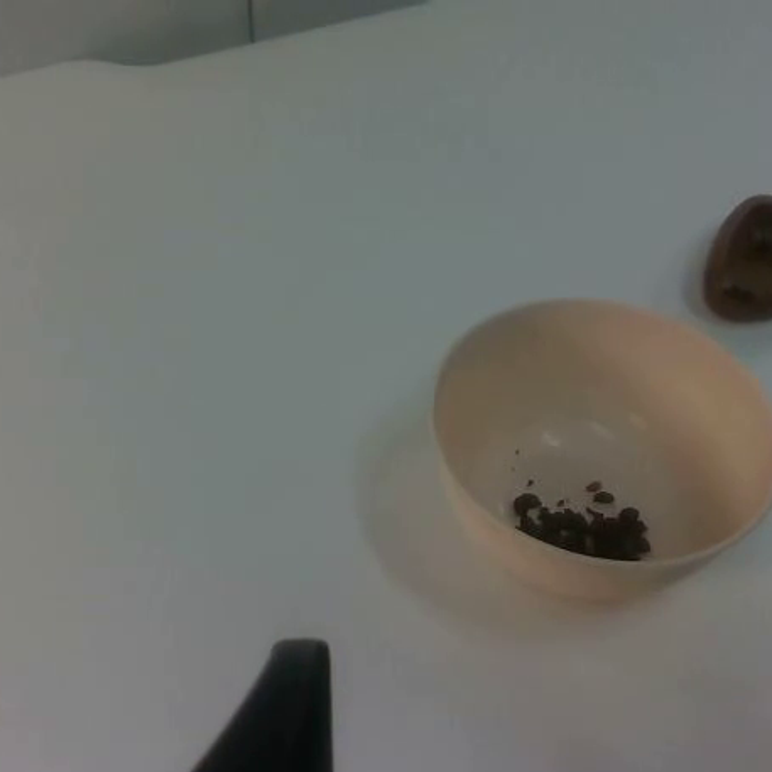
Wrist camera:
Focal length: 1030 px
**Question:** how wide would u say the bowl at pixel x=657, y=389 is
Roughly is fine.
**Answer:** Maybe 14 centimetres.

